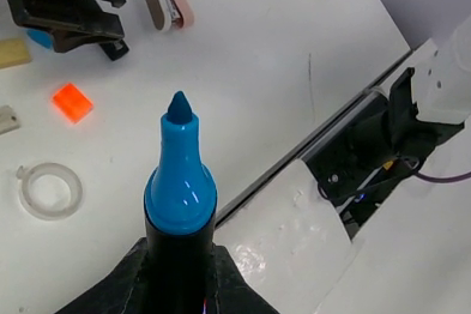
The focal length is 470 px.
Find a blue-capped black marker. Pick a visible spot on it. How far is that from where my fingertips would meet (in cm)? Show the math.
Where the fingertips would meet: at (182, 251), depth ≈ 14.9 cm
Blue-capped black marker: at (181, 191), depth ≈ 10.3 cm
Forward = object depth - fingertip depth = 10.3 - 14.9 = -4.6 cm
Right of the fingertips ≈ 0.2 cm
Down from the fingertips ≈ -1.8 cm
Distance = √(forward² + right² + down²) = √((-4.6)² + 0.2² + (-1.8)²) = 4.9 cm
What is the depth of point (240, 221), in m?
0.52
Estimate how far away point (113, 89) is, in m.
0.48
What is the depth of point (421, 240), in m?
0.67
